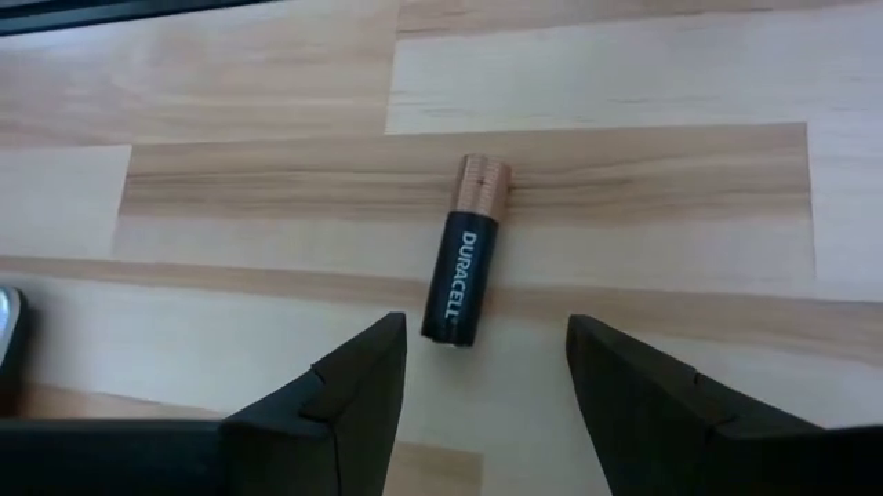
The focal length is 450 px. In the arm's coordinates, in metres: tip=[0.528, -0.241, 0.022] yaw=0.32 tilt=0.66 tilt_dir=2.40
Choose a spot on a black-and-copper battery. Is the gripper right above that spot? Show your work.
Black-and-copper battery: pixel (451, 314)
Where the gripper would land: (487, 331)
Error right in the picture ≈ -0.006 m
Error up in the picture ≈ 0.003 m
Picture right, in the arm's axes = (cos(yaw), sin(yaw)) = (cos(0.32), sin(0.32)) = (0.949, 0.315)
Picture up, in the arm's axes = (-sin(yaw), cos(yaw)) = (-0.315, 0.949)
Move = error right × picture right + error up × picture up = -0.006 × (0.949, 0.315) + 0.003 × (-0.315, 0.949) = (-0.007, 0.001) m
New position = tip + move = (0.528, -0.241) + (-0.007, 0.001) = (0.521, -0.240) m
Distance to move = √((-0.007)² + 0.001²) = 0.007 m
Lined up (within 0.02 m)? 0.007 < 0.02, so yes
